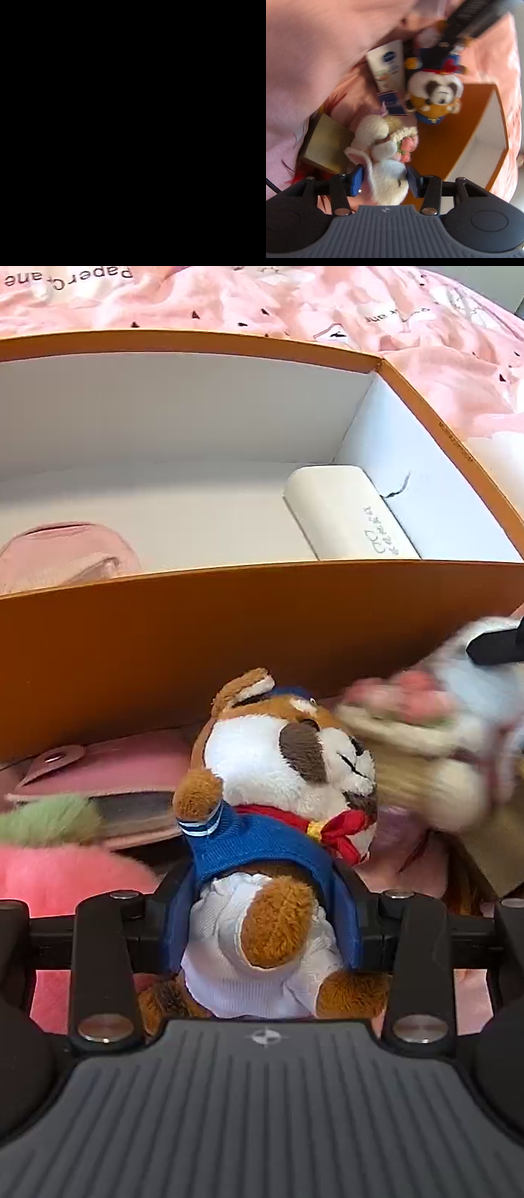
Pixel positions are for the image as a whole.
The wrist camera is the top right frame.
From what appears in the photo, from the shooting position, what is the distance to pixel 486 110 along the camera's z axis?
0.957 feet

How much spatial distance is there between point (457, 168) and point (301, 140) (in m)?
0.352

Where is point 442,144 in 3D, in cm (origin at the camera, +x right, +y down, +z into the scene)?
(6.1, 2.0, 18.6)

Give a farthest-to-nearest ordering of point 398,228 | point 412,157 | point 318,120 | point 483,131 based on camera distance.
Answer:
point 483,131, point 412,157, point 318,120, point 398,228

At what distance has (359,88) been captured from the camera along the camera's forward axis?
0.688ft

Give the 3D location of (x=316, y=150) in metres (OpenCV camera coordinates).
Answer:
(-0.084, 0.023, 0.142)

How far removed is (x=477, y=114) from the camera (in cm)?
17.7

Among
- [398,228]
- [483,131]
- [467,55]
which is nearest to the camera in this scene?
[398,228]

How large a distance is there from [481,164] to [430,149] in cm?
23.0

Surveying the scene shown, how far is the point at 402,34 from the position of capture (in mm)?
194

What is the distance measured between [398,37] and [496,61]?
0.287m

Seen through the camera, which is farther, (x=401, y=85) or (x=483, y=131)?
(x=483, y=131)

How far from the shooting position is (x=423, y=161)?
0.614 ft

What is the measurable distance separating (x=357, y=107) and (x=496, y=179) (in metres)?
0.335

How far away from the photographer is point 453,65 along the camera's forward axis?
0.158 metres

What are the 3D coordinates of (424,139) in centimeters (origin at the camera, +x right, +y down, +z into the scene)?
(4.3, 1.5, 21.4)

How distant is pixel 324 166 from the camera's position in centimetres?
14.6

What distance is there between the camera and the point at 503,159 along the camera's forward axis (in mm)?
289

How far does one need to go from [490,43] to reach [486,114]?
18.3cm

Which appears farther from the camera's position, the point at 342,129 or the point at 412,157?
the point at 412,157

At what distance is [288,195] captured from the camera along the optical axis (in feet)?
0.194

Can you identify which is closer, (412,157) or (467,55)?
(412,157)

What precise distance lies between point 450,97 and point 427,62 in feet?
0.180
